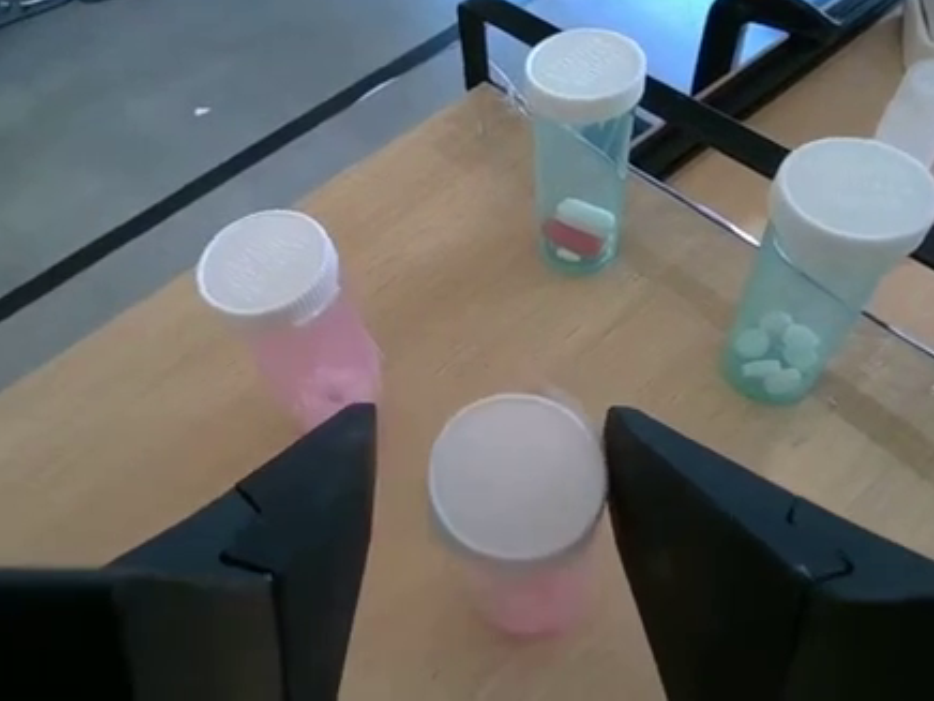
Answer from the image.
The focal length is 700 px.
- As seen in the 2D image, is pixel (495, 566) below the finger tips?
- Yes.
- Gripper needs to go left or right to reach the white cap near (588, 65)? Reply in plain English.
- Compared with the jaws, the white cap near (588, 65) is off to the right.
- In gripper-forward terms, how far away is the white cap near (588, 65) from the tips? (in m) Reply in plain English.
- For the fingertips to be even with the white cap near (588, 65), the arm must advance 0.072 m.
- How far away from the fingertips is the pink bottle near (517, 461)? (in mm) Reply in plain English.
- Measured at the fingertips, my distance to the pink bottle near (517, 461) is 7 mm.
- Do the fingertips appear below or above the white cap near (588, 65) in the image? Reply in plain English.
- The fingertips appear below the white cap near (588, 65) in the image.
